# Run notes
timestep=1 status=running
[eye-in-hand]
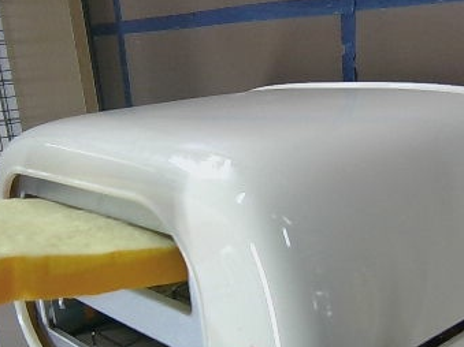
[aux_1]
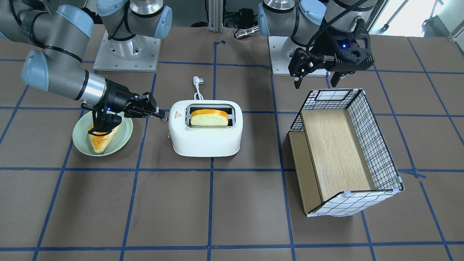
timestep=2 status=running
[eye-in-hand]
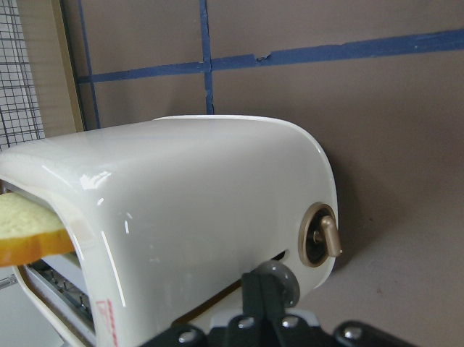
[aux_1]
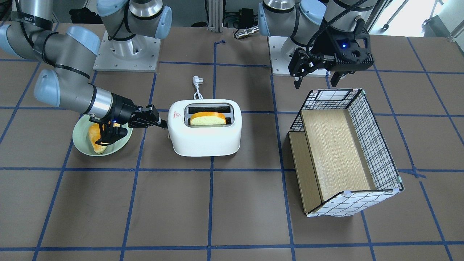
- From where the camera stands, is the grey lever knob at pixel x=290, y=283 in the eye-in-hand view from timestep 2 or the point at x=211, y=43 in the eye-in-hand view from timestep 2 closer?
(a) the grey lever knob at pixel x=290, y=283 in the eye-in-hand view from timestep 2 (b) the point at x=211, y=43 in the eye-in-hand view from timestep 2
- a
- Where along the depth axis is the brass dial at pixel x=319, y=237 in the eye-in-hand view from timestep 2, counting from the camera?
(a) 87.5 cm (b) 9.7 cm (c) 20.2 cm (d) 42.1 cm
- c
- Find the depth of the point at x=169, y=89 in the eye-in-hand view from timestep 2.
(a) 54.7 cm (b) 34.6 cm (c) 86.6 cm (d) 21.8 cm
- b
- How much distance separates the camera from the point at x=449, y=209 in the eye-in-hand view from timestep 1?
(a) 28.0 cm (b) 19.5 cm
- b
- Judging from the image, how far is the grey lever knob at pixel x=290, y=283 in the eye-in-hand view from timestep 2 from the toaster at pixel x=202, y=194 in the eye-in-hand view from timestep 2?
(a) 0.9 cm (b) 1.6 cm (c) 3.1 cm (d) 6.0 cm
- d
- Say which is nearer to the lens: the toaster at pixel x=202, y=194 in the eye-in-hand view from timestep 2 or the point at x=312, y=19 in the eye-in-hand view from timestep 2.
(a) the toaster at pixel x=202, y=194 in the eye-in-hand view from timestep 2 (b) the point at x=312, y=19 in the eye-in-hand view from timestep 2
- a
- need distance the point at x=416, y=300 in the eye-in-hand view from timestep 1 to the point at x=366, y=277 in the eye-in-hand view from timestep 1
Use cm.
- 2.1 cm.
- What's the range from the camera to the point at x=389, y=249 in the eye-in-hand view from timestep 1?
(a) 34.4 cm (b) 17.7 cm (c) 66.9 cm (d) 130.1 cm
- b
